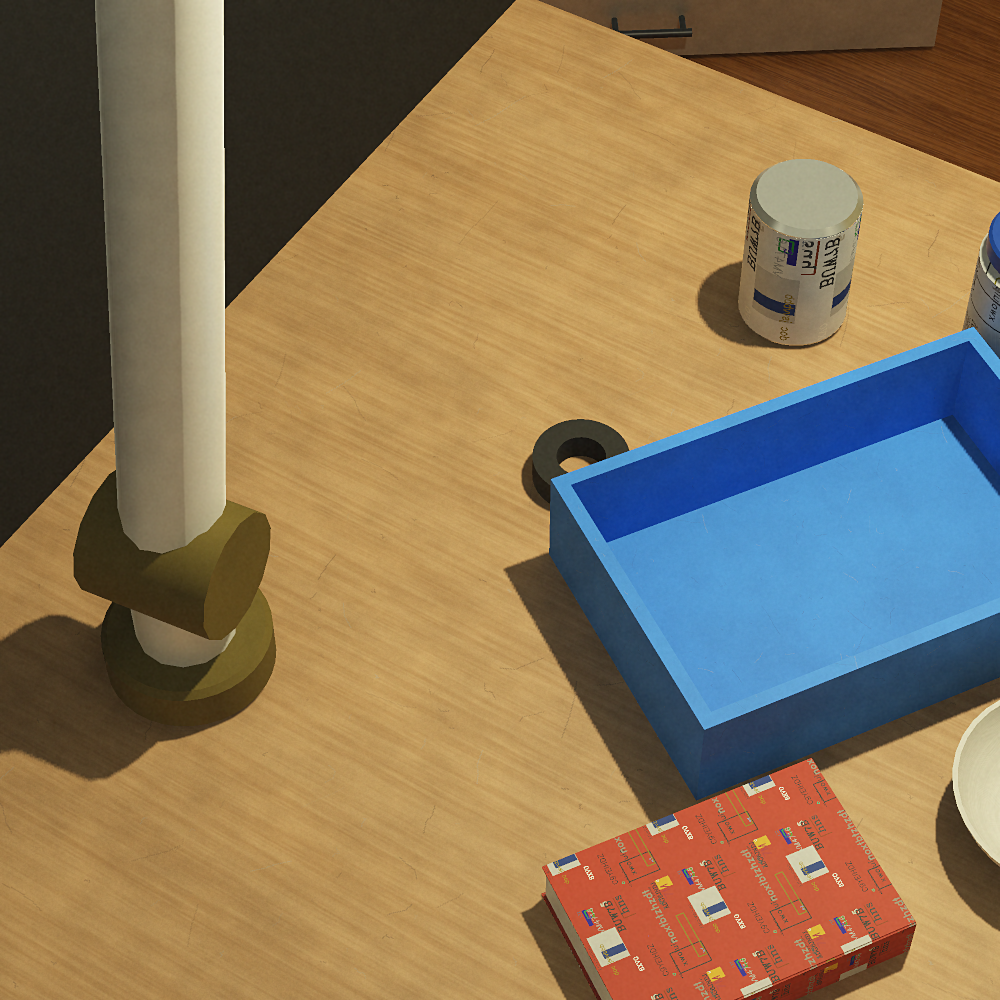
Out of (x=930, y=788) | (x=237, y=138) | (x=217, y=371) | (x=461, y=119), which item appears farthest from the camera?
(x=461, y=119)

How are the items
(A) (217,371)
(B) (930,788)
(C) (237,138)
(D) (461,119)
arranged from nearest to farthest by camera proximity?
1. (A) (217,371)
2. (B) (930,788)
3. (C) (237,138)
4. (D) (461,119)

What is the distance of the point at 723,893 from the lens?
1.32m

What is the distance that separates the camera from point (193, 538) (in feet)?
4.39

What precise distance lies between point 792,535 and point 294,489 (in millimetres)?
321

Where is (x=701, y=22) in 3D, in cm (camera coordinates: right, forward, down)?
(25.9, 307.8, -61.4)

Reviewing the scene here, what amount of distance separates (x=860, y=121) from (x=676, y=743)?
181.5 centimetres

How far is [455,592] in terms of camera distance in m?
1.49

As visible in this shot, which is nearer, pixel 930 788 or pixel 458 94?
pixel 930 788

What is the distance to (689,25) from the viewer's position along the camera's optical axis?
308.1 centimetres

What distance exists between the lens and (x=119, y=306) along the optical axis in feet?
4.06

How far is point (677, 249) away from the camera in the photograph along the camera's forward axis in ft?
5.52

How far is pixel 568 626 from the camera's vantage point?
147.8cm

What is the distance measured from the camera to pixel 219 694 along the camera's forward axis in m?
1.41

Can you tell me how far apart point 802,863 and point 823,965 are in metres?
0.06

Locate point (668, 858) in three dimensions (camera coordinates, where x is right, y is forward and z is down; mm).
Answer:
(94, 1339, 201)

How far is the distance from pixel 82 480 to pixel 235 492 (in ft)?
0.33

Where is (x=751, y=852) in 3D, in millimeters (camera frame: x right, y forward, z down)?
(141, 1341, 198)

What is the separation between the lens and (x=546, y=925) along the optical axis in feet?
4.42

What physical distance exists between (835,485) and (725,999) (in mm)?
391

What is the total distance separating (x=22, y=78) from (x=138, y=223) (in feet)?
0.61

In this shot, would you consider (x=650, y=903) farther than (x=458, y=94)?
No
